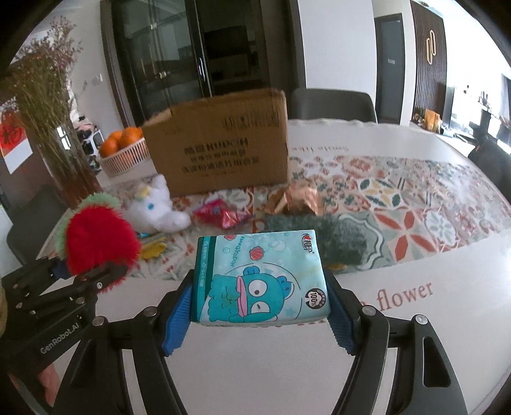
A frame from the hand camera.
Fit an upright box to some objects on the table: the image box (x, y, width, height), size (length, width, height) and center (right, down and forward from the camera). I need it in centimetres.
pink candy wrapper: [194, 199, 58, 31], [7.0, 4.5, 3.1], [-4.9, 1.1, 28.3] cm

